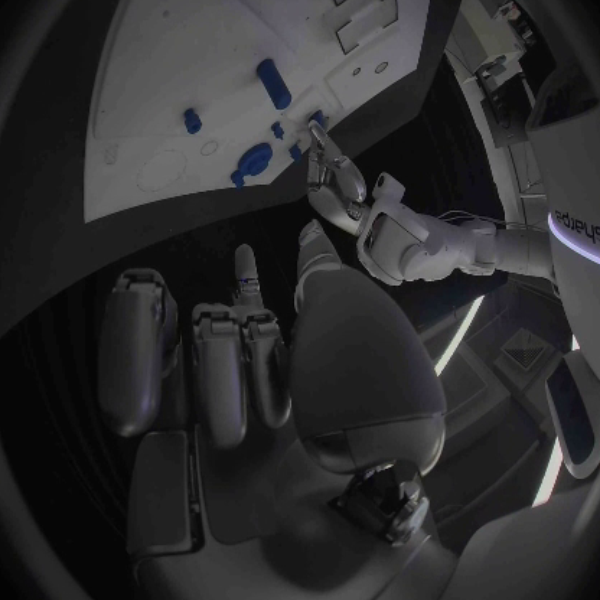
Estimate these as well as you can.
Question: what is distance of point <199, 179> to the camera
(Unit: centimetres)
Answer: roughly 24.0 centimetres

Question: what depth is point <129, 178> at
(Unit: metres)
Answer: roughly 0.137 metres

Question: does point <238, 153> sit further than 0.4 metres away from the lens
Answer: no

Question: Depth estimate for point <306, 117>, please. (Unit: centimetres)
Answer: roughly 24.1 centimetres

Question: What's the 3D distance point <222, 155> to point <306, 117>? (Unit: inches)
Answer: roughly 5.3 inches

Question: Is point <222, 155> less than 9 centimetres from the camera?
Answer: no

